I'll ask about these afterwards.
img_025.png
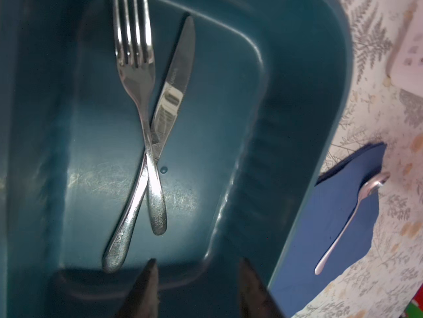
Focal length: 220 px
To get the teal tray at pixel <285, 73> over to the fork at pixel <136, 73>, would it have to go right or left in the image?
Left
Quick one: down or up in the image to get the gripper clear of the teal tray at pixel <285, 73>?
Down
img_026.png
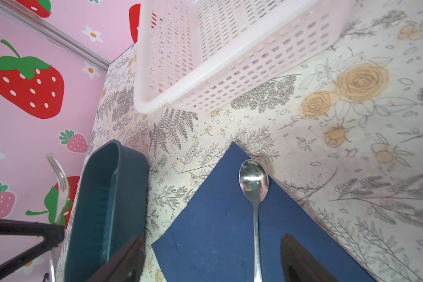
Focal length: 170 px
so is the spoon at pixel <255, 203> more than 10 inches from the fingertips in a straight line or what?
No
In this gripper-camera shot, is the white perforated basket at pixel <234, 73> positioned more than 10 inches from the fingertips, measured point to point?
No
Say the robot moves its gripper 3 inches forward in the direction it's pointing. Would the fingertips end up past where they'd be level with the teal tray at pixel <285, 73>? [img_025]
No
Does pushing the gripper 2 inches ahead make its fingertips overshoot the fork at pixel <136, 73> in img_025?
No
